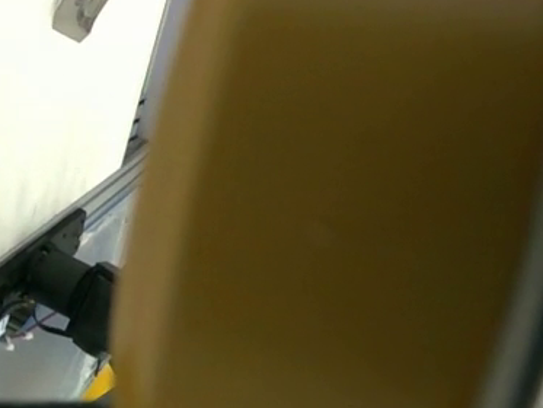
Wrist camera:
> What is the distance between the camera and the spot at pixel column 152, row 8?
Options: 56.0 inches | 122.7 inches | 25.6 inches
25.6 inches
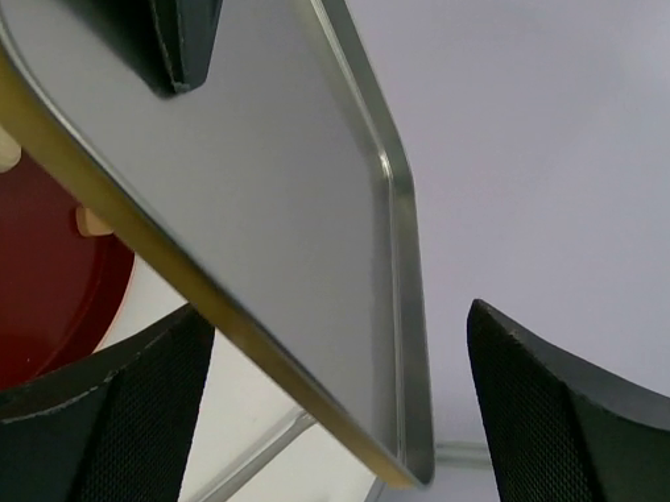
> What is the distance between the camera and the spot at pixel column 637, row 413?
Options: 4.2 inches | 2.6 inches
2.6 inches
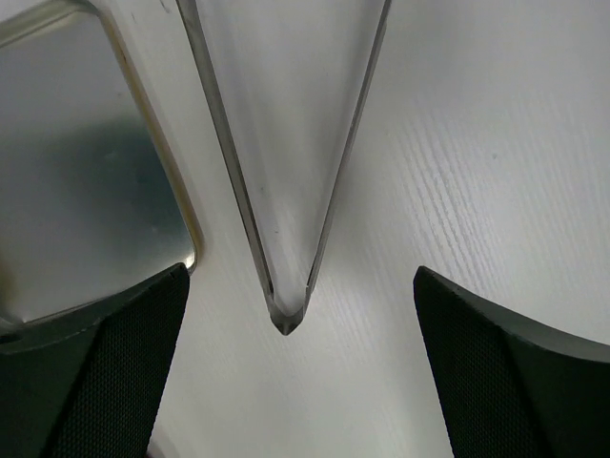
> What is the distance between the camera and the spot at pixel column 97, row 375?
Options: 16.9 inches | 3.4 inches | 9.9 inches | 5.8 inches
3.4 inches
